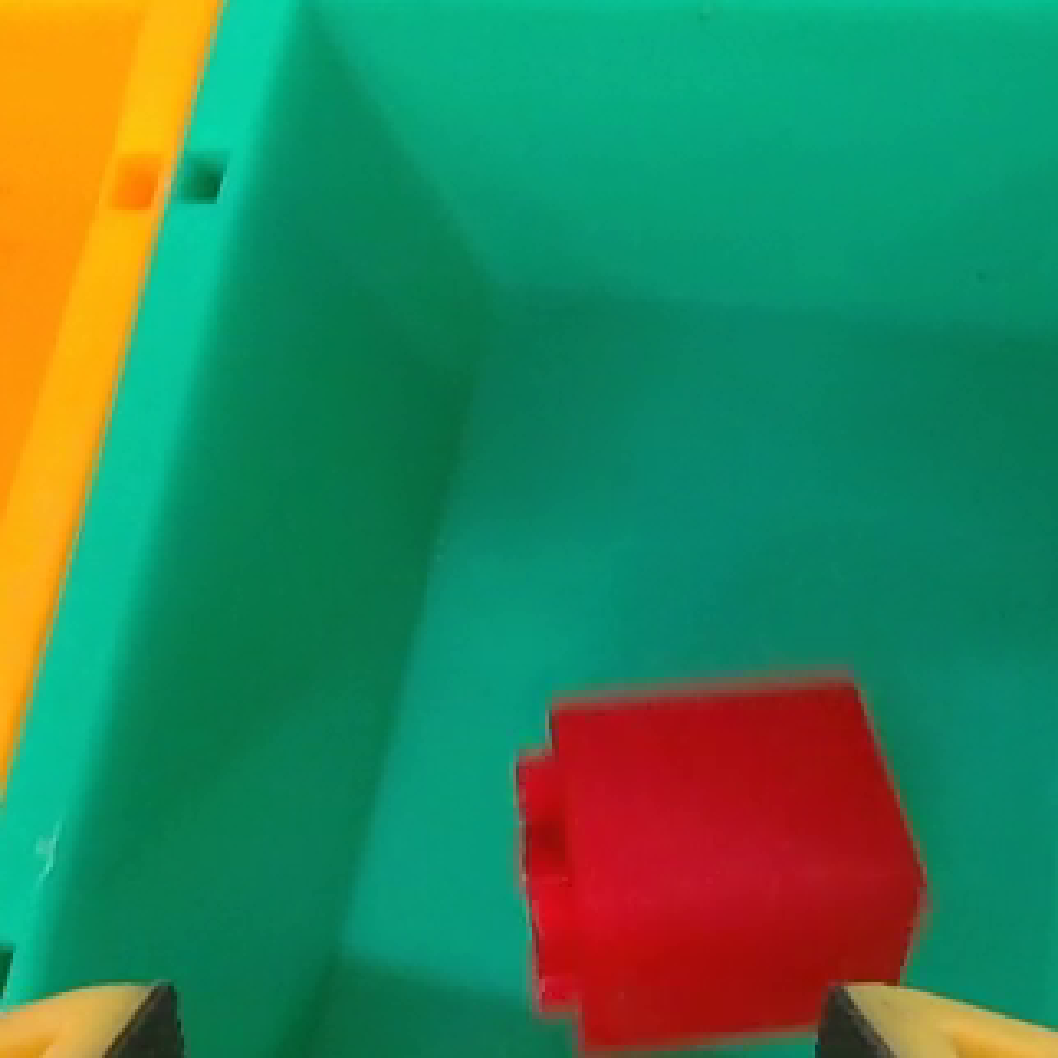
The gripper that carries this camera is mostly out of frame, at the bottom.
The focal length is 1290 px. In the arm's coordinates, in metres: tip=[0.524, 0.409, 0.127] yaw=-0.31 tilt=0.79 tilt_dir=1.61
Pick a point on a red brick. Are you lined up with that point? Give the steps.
Red brick: pixel (717, 855)
Going straight down, the gripper lands at: (662, 1002)
Error right in the picture ≈ 0.008 m
Error up in the picture ≈ 0.015 m
Picture right, in the arm's axes = (cos(yaw), sin(yaw)) = (cos(-0.31), sin(-0.31)) = (0.952, -0.305)
Picture up, in the arm's axes = (-sin(yaw), cos(yaw)) = (0.305, 0.952)
Move = error right × picture right + error up × picture up = 0.008 × (0.952, -0.305) + 0.015 × (0.305, 0.952) = (0.012, 0.012) m
Goal = tip + move = (0.524, 0.409) + (0.012, 0.012) = (0.536, 0.421) m
Length of the move = √(0.012² + 0.012²) = 0.017 m
Lined up (within 0.02 m)? 0.017 < 0.02, so yes
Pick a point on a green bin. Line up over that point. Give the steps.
Green bin: pixel (287, 639)
Going straight down, the gripper lands at: (662, 1002)
Error right in the picture ≈ -0.047 m
Error up in the picture ≈ 0.044 m
Picture right, in the arm's axes = (cos(yaw), sin(yaw)) = (cos(-0.31), sin(-0.31)) = (0.952, -0.305)
Picture up, in the arm's axes = (-sin(yaw), cos(yaw)) = (0.305, 0.952)
Move = error right × picture right + error up × picture up = -0.047 × (0.952, -0.305) + 0.044 × (0.305, 0.952) = (-0.031, 0.056) m
Goal = tip + move = (0.524, 0.409) + (-0.031, 0.056) = (0.493, 0.465) m
Length of the move = √((-0.031)² + 0.056²) = 0.064 m
Already lined up (within 0.02 m)? 0.064 ≥ 0.02, so no
